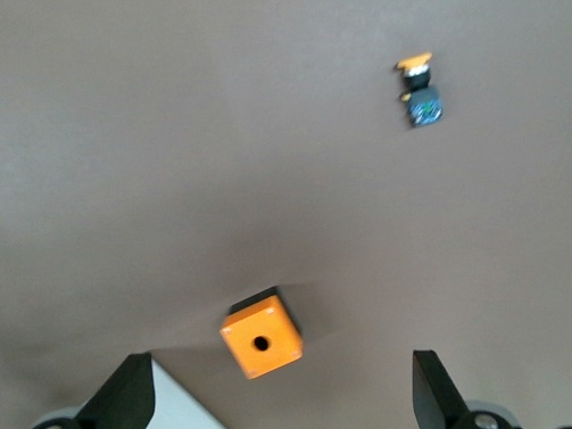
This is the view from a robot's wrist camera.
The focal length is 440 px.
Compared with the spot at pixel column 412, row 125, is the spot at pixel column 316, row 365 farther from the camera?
yes
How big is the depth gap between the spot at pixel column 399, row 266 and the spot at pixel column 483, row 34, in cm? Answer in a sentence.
The spot at pixel column 399, row 266 is farther from the camera than the spot at pixel column 483, row 34 by 8.3cm.
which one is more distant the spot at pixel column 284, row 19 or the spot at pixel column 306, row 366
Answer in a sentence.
Comparing the spot at pixel column 306, row 366 and the spot at pixel column 284, row 19, the more distant object is the spot at pixel column 306, row 366.
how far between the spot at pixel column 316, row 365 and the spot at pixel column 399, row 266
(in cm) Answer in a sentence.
Taking depth into account, the spot at pixel column 316, row 365 and the spot at pixel column 399, row 266 are 18.4cm apart.
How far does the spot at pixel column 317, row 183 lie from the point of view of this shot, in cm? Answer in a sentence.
In camera coordinates, the spot at pixel column 317, row 183 has a depth of 55.3cm.
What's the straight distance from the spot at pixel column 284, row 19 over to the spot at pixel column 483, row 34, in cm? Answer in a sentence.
The actual distance between the spot at pixel column 284, row 19 and the spot at pixel column 483, row 34 is close to 23.4cm.
